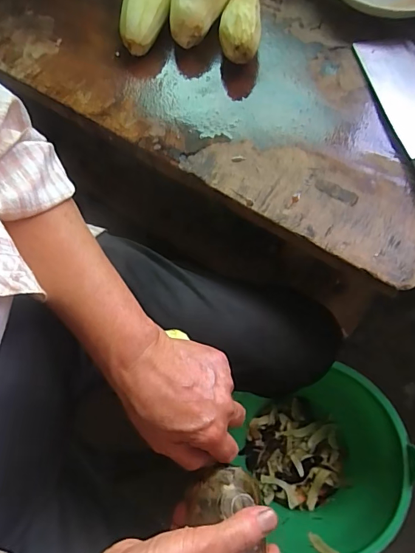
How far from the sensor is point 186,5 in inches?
17.12

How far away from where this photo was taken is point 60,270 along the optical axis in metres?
0.285

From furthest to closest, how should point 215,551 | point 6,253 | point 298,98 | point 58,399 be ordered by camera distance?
point 298,98 → point 58,399 → point 215,551 → point 6,253

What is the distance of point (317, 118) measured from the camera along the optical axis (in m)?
0.430

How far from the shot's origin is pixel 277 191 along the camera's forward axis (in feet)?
1.319

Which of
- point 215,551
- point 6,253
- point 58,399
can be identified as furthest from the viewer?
point 58,399

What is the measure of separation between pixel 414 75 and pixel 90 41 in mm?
391

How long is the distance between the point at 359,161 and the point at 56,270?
0.311 m

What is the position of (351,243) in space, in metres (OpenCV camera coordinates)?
(0.136, -0.032, 0.383)

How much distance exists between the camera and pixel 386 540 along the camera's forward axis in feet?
2.065

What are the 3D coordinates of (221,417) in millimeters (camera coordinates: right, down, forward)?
(10, 104, 311)

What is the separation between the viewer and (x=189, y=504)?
0.328 metres

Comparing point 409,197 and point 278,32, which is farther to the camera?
point 278,32

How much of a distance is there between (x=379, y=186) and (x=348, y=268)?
9.3 centimetres

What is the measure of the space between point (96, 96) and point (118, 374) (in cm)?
32.1

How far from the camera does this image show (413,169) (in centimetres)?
40.8

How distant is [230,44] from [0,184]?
0.968 feet

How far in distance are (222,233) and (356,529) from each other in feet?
1.734

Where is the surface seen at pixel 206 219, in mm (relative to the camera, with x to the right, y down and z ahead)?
(-2, -109, 754)

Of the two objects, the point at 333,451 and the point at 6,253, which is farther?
the point at 333,451

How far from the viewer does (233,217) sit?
2.412 ft

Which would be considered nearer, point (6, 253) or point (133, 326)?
point (6, 253)

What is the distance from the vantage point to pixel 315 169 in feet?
1.344
